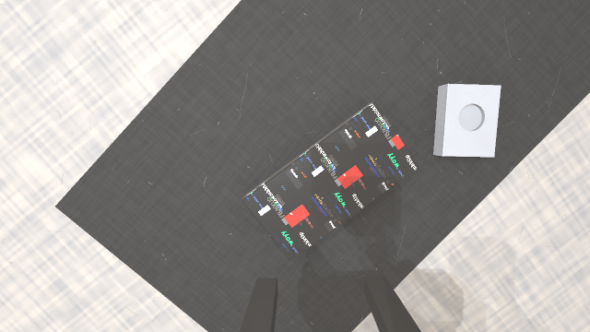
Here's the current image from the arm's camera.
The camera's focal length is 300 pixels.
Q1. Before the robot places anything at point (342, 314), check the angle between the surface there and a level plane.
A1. ~0°

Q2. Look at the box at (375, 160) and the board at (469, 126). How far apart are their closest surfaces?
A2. ~2cm

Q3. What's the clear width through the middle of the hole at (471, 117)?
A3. ~2cm

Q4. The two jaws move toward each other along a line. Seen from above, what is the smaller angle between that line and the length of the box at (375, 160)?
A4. ~35°

